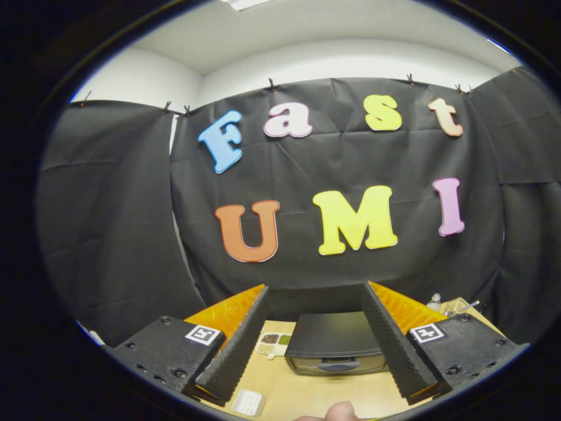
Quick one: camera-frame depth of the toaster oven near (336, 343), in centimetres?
It's roughly 37.8 centimetres from the lens.
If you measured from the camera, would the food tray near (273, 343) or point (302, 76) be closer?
the food tray near (273, 343)
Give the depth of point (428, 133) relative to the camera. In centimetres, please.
I'd say 66.0 centimetres.
